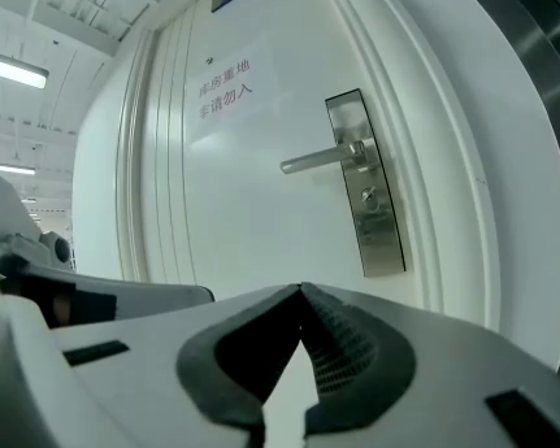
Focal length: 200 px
Judging by eye, the spot at pixel (178, 279) is 57.8 centimeters from the camera.
Comparing how far the spot at pixel (144, 43) and the spot at pixel (241, 40) are from the camera, the farther is the spot at pixel (144, 43).
The spot at pixel (420, 131) sits 21.8 centimeters from the camera.
Measured from the camera, the closer of the spot at pixel (272, 60) and the spot at pixel (203, 29) is the spot at pixel (272, 60).
The camera sees the spot at pixel (406, 277) at a depth of 28.1 centimeters.
